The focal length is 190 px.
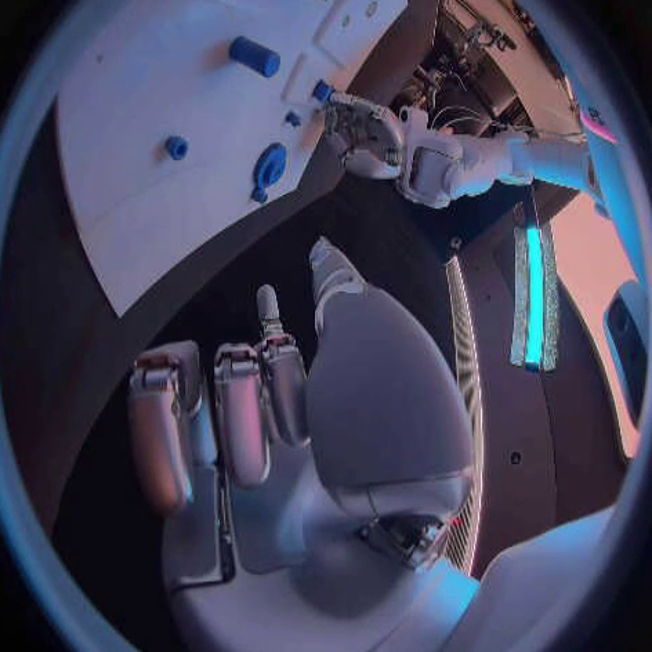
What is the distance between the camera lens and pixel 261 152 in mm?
195

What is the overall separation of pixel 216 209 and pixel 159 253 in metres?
0.09

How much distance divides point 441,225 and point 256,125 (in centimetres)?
267.4

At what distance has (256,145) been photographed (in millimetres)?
176

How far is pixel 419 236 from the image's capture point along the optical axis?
2.10 meters

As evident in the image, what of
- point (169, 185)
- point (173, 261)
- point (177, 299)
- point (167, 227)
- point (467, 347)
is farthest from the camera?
point (467, 347)

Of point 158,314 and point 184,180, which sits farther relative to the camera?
point 158,314

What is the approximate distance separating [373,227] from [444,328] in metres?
1.04

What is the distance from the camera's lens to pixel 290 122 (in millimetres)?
186

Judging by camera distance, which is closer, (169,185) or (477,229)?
(169,185)

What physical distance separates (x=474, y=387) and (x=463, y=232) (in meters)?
1.77

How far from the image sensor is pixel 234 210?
0.23m

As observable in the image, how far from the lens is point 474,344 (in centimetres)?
144.1

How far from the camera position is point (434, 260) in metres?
2.12

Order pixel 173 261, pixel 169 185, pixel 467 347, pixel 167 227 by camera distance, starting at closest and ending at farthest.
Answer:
pixel 169 185
pixel 167 227
pixel 173 261
pixel 467 347

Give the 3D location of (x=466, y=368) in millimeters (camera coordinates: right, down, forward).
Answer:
(1267, 303, 1387)

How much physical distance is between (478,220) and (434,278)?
1179 mm

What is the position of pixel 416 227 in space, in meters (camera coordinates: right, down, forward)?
(1.189, -1.033, 2.143)

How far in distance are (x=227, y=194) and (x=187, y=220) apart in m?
0.06

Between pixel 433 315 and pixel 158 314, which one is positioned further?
pixel 433 315

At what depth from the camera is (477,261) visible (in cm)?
190.9

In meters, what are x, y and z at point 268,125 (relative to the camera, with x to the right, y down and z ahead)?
(-0.067, -0.194, 0.166)

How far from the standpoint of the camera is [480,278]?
1769 mm
